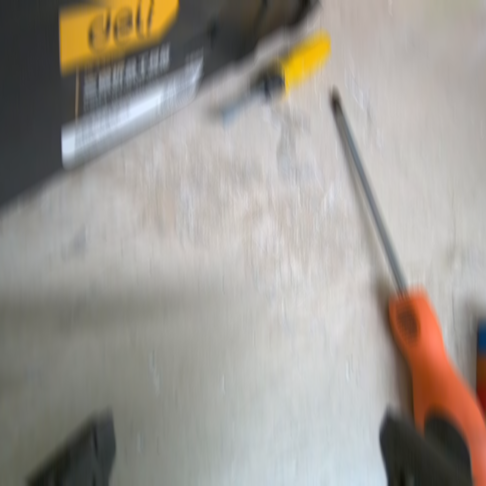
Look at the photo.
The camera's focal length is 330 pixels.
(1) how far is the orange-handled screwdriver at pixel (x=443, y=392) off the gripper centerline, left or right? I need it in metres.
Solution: Right 0.098 meters.
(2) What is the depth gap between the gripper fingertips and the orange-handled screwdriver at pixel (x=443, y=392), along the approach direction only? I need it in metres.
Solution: Around 0.058 meters.
